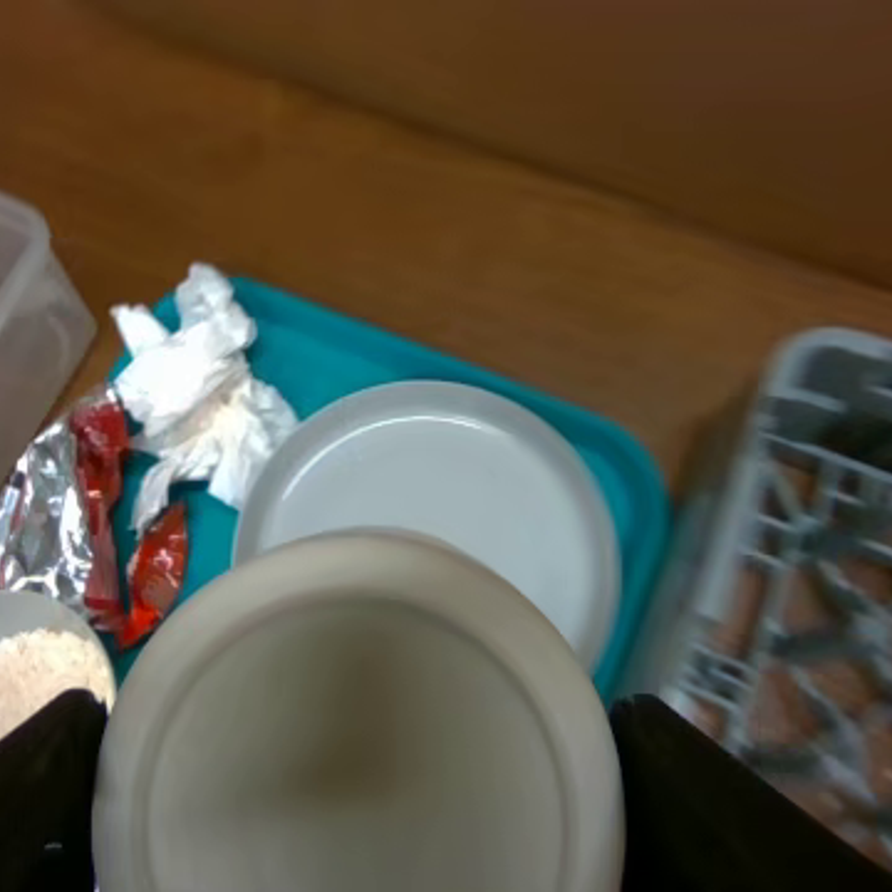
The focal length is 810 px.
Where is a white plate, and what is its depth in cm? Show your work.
Position in the image: (424, 457)
Opposite edges: (278, 451), (617, 555)
Apparent size = √((617 - 278)² + (555 - 451)²) = 355 px
Physical size ≈ 17.6 cm
Distance = focal length · physical size / apparent size = 810 · 17.6 / 355 = 40.2 cm
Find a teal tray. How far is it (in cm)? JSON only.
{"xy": [320, 355], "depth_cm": 45.6}
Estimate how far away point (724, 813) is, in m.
0.07
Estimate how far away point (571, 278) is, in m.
0.46
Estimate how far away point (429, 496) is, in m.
0.42
